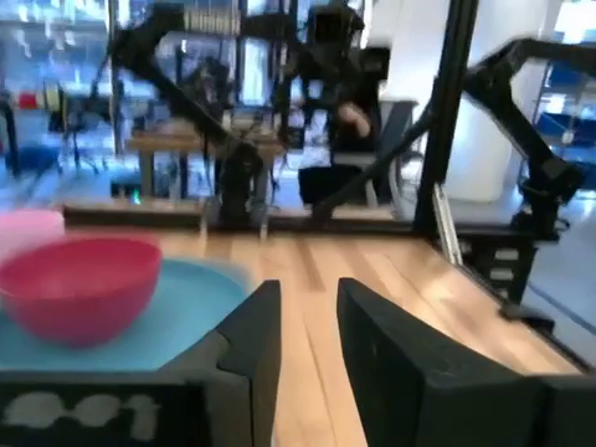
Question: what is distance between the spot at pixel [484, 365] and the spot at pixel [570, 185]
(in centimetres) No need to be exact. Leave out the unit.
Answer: 87

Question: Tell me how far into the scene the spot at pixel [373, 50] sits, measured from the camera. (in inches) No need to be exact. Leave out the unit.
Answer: 24

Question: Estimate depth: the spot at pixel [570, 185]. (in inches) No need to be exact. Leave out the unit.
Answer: 31

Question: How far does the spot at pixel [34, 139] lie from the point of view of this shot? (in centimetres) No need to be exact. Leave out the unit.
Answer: 456

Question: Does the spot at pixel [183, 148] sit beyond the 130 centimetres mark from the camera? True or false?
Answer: True

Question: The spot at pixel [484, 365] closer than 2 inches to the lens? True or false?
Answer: False

